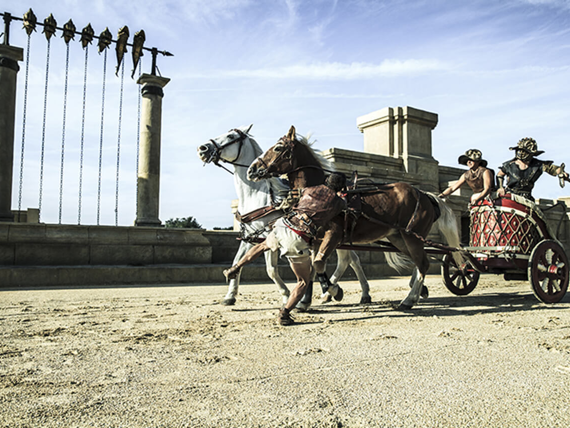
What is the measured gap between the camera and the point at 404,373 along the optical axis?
316 centimetres

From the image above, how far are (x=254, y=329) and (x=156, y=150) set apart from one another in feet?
37.2

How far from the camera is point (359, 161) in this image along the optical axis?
15220 mm

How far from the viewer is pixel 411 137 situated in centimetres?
1663

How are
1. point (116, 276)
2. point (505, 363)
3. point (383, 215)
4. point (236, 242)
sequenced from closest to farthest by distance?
point (505, 363) < point (383, 215) < point (116, 276) < point (236, 242)

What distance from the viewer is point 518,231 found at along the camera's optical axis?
6823 mm

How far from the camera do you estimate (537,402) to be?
8.56 feet

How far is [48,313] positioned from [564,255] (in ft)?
22.7

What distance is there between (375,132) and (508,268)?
36.3ft

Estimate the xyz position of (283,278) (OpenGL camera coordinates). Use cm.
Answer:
(-4, -161, -1212)

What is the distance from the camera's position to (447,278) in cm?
780

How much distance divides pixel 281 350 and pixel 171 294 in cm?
491

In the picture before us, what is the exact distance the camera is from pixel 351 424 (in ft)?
7.53

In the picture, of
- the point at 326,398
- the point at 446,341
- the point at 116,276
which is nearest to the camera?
the point at 326,398

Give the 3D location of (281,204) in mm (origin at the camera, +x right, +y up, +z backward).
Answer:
(-44, 121, -6137)

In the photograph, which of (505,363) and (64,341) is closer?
(505,363)

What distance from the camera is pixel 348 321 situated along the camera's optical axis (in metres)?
5.19

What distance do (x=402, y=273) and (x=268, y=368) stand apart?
8673 millimetres

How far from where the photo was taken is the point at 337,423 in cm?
230

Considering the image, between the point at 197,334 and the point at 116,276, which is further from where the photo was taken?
the point at 116,276

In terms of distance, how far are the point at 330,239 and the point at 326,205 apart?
1.26 ft

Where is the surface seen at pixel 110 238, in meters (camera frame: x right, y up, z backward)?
(-4.19, -0.59, -11.60)
